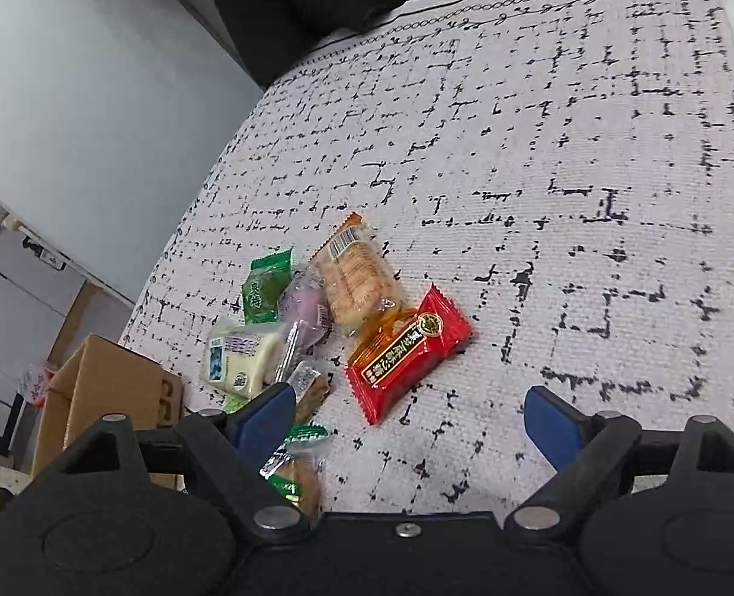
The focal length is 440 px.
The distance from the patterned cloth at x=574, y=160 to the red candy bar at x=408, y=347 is 13.9 cm.
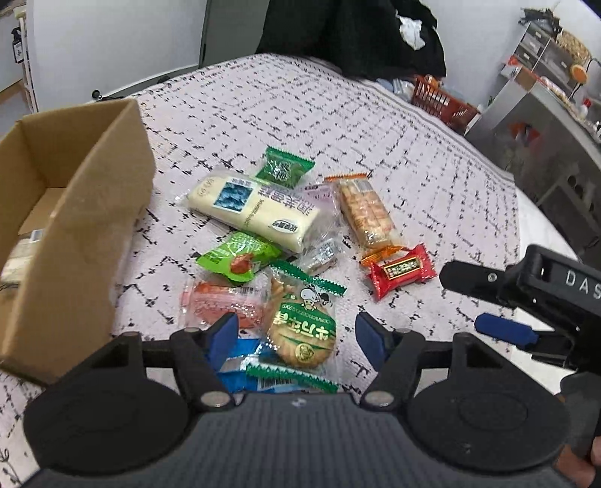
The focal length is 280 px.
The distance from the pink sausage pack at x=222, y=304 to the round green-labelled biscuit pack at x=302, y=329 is 5.5 cm.
